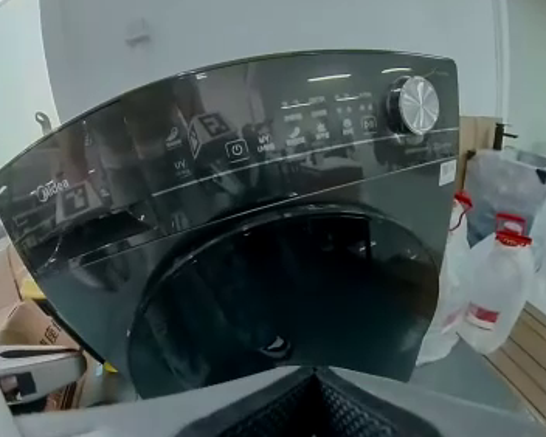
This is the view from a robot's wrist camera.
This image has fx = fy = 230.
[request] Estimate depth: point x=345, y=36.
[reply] About 83.3cm.
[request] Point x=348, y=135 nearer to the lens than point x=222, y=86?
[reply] No.
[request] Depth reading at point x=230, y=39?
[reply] About 78.0cm.
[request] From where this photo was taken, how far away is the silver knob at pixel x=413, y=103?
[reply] About 21.2cm.
